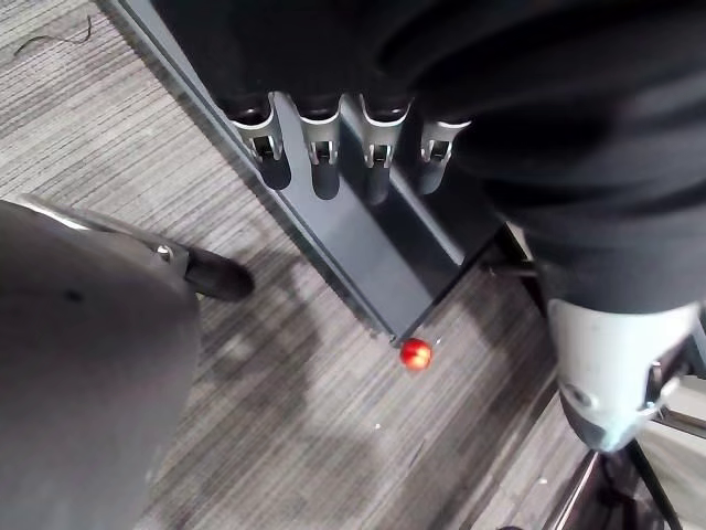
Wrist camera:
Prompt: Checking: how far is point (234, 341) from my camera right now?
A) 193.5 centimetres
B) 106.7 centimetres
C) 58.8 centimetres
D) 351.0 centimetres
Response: C)

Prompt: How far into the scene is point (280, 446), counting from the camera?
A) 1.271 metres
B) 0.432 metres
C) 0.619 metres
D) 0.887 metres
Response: C)

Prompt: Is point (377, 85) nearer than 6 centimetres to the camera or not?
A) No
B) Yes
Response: A)

